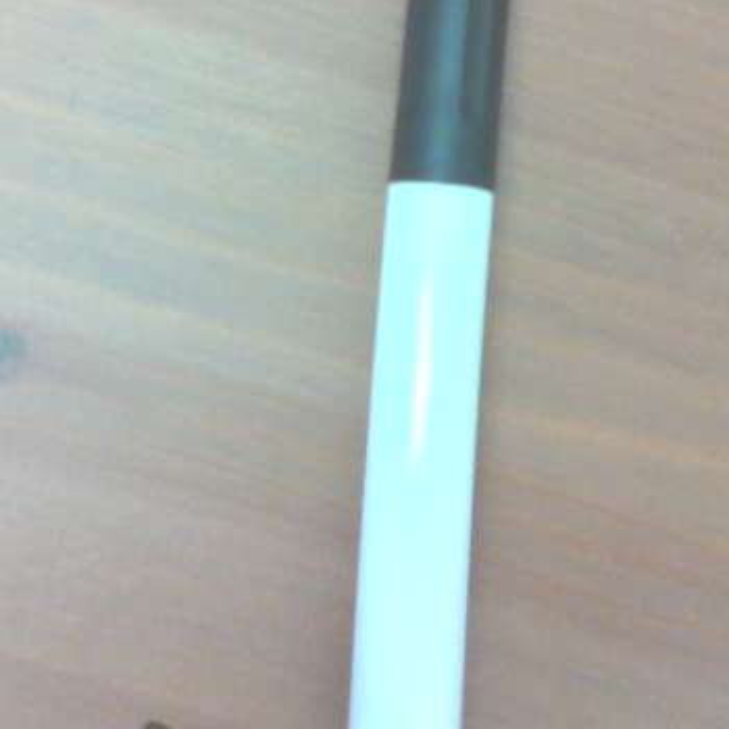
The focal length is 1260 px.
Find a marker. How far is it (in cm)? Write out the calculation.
Pixel: (407, 682)
Edges: (378, 329), (482, 336)
Span in pixels = √((482 - 378)² + (336 - 329)²) = 104 px
Physical span ≈ 1.5 cm
Depth = focal length × physical span / span in pixels = 1260 × 1.5 / 104 = 18.2 cm
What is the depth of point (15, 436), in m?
0.19
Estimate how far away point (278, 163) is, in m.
0.19
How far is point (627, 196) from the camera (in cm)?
19.7
